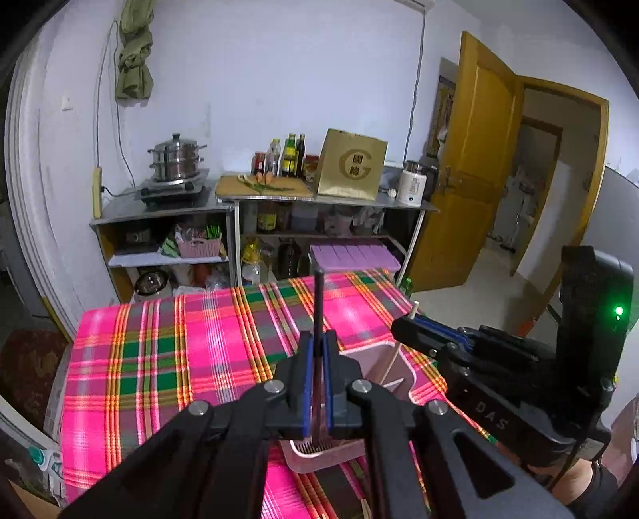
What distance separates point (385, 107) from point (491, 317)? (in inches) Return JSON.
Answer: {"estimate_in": 70.8}
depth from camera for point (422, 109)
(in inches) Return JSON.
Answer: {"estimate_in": 51.8}
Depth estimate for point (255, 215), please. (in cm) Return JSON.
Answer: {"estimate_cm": 136.8}
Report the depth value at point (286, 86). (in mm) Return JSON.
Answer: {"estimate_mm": 1088}
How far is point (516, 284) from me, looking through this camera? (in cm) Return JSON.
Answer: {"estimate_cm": 222.2}
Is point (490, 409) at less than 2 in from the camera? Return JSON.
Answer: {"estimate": false}
